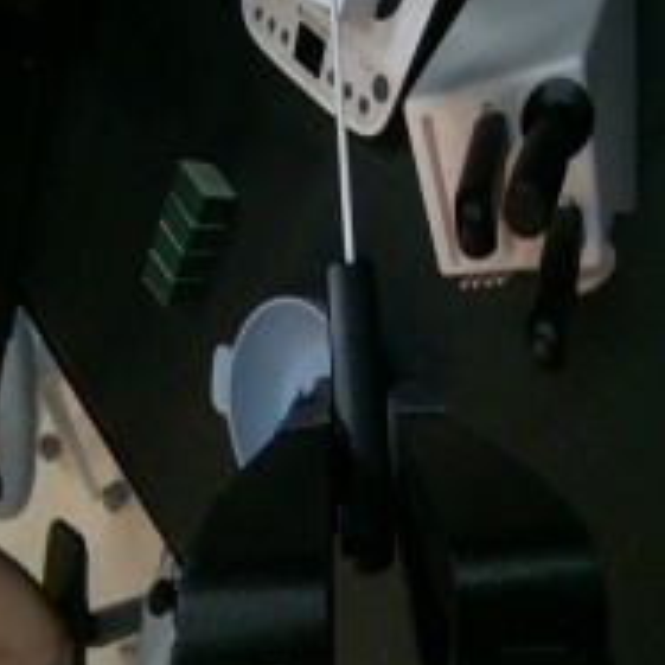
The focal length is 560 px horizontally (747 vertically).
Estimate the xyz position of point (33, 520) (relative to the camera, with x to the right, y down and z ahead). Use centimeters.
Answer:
(-122.8, 58.1, 228.3)

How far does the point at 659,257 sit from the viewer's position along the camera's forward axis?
31.0 centimetres

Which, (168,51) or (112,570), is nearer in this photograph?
(168,51)

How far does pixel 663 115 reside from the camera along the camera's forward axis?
30.4cm

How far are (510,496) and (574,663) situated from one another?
1.9 cm

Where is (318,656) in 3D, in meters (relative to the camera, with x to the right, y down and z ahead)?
(-0.002, 0.031, 0.071)

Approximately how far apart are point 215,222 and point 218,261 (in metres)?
0.033

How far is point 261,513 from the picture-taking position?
8.2 centimetres

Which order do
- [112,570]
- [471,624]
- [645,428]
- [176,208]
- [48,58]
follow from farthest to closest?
[112,570] → [48,58] → [176,208] → [645,428] → [471,624]

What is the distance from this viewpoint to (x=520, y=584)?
0.233 ft

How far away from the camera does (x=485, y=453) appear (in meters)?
0.096

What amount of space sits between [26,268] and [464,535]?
749 mm

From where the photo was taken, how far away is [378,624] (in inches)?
17.30

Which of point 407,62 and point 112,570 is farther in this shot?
point 112,570

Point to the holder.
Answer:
(542, 101)

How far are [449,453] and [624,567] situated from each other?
0.295 m

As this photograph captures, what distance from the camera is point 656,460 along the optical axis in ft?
1.044

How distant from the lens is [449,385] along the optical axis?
0.389m
